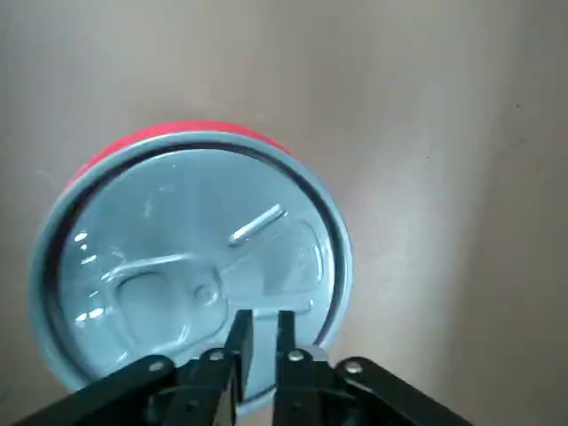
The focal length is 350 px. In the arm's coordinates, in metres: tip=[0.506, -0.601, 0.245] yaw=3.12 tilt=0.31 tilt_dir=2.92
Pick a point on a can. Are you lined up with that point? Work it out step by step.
Can: pixel (193, 222)
Going straight down, the gripper lands at: (252, 299)
Gap right in the picture ≈ -0.028 m
Gap up in the picture ≈ 0.045 m
Picture right, in the arm's axes = (cos(yaw), sin(yaw)) = (cos(3.12), sin(3.12)) = (-1.000, 0.022)
Picture up, in the arm's axes = (-sin(yaw), cos(yaw)) = (-0.022, -1.000)
Move = gap right × picture right + gap up × picture up = -0.028 × (-1.000, 0.022) + 0.045 × (-0.022, -1.000) = (0.027, -0.046) m
New position = tip + move = (0.506, -0.601) + (0.027, -0.046) = (0.533, -0.647) m
Length of the move = √(0.027² + (-0.046)²) = 0.053 m
Lined up (within 0.02 m)? 0.053 ≥ 0.02, so no
